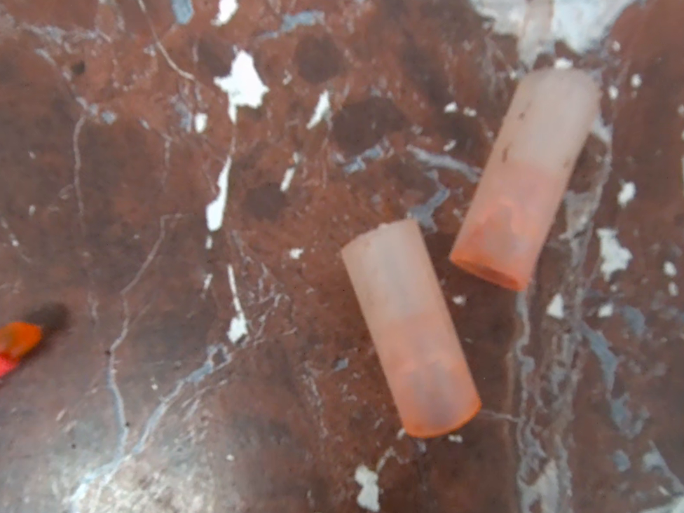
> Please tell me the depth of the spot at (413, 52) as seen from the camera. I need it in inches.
4.0 in.
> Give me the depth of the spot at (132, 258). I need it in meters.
0.099 m.
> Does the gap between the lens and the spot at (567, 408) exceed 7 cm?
Yes.
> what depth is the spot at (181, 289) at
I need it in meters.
0.098 m.
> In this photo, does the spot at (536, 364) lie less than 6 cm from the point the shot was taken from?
No.
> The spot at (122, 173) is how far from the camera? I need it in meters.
0.100 m.
